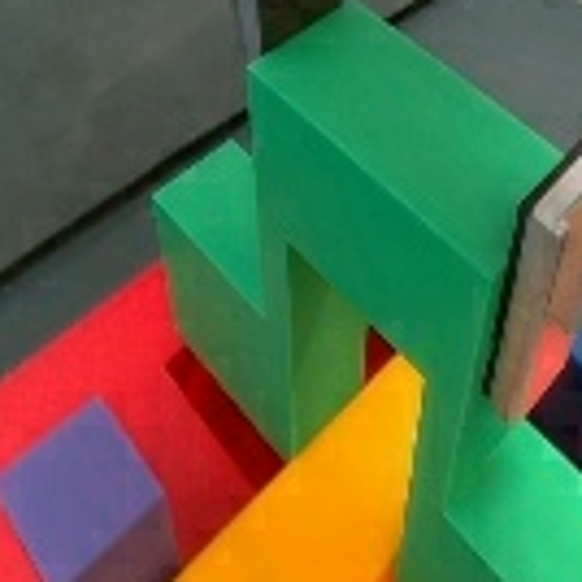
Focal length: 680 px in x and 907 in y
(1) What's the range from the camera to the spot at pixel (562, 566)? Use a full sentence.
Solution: Relative to the camera, the spot at pixel (562, 566) sits at a depth of 143 mm.
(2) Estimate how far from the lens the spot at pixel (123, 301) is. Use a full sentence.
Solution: The camera depth at the spot at pixel (123, 301) is 268 mm.
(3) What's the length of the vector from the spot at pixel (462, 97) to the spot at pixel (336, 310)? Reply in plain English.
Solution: Straight-line distance, the spot at pixel (462, 97) to the spot at pixel (336, 310): 64 mm.
